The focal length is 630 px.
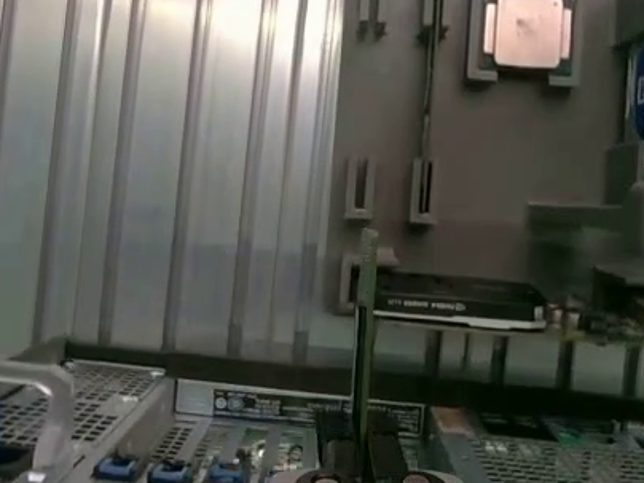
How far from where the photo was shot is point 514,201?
0.367 meters

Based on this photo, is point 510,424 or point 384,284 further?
point 510,424

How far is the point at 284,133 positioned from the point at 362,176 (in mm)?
56

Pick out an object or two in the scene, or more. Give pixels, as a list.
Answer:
- ram [365,319]

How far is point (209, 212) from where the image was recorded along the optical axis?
0.381 metres

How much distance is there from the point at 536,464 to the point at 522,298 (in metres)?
0.076

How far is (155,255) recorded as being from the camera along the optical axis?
38.2 cm

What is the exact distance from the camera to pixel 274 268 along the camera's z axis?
15.01 inches

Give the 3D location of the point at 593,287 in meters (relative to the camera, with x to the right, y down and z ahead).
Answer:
(0.158, 0.027, 0.365)

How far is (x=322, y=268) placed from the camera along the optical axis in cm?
38.0

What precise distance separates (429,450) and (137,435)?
14.8 cm

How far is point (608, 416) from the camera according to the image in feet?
1.199

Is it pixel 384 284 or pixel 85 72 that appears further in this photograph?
pixel 85 72

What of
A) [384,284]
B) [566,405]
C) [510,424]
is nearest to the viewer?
[384,284]

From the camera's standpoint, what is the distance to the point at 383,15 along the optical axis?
1.136ft

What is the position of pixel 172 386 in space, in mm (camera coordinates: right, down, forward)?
(-85, 82, 363)

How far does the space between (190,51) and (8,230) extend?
15.6 cm

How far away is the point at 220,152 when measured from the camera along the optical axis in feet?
1.241
